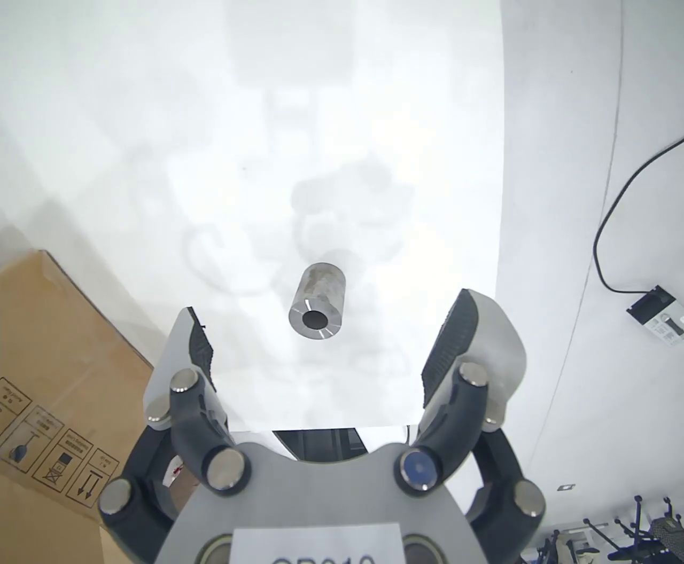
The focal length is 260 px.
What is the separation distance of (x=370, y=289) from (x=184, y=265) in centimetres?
16.4

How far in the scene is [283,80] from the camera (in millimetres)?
139

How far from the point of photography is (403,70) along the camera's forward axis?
13.2 cm

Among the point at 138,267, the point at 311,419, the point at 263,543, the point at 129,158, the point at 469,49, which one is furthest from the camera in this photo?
the point at 311,419

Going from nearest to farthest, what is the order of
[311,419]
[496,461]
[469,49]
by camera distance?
[496,461], [469,49], [311,419]

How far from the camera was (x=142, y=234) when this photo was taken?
8.23 inches

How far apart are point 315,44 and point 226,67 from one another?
5.1cm

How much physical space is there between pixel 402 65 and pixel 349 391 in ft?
0.988

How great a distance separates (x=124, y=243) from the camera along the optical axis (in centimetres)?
21.5

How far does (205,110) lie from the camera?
0.151 m

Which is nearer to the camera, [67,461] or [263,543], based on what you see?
[263,543]

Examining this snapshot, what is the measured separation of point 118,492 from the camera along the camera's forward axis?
0.189 feet

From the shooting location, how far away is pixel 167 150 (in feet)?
0.549

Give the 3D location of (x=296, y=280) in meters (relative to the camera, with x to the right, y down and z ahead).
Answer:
(-0.035, 0.001, 0.222)

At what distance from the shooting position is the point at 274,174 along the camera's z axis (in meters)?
0.172

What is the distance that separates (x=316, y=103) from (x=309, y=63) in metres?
0.020

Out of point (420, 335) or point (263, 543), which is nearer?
point (263, 543)

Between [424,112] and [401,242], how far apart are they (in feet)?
0.279

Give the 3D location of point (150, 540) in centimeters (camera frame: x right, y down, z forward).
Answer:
(-4.1, 5.7, 5.2)

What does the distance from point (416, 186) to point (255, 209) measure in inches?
4.49

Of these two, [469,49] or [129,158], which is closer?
[469,49]

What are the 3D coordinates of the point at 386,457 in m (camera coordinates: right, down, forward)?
(0.012, 0.042, 0.060)

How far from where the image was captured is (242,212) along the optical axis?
190 millimetres
